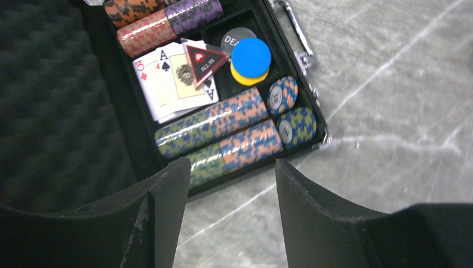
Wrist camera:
(1) How much approach distance remains between the fingertips and the blue disc at (251, 53)?
Solution: 0.191 m.
(2) quick check: the blue disc at (251, 53) left or right of the tool tip
Solution: Right.
